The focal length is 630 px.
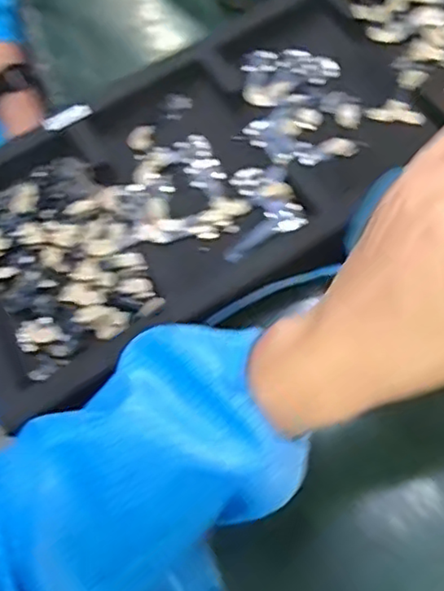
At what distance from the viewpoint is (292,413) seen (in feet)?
0.881

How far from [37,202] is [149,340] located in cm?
22.2

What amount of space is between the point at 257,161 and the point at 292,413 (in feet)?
0.826

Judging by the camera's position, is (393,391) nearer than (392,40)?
Yes

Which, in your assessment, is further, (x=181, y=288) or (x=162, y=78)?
(x=162, y=78)

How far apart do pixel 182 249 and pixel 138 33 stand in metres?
0.253

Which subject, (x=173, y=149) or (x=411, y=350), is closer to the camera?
(x=411, y=350)

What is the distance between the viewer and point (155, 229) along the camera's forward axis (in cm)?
45.5

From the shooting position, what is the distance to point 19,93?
0.650m

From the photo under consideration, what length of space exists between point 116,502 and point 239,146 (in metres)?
0.282

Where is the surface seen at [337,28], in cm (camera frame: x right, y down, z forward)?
(9.4, -21.6, 49.6)

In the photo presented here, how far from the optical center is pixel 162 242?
45.0 centimetres

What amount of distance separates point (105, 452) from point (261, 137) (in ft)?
0.909

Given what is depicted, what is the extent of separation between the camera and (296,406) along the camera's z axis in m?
0.268

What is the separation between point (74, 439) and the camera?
304 mm

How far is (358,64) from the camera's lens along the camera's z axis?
1.584 ft

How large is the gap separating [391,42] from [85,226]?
0.276m

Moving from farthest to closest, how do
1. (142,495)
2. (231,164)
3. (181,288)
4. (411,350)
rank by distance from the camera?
(231,164) → (181,288) → (142,495) → (411,350)

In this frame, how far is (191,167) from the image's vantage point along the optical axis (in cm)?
47.6

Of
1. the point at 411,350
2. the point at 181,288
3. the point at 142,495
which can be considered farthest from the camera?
the point at 181,288

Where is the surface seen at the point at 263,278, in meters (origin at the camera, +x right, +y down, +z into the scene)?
(0.028, -0.011, 0.407)

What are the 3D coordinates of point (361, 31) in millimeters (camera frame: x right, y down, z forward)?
(111, -212, 488)

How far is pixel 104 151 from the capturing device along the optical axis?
0.497 meters
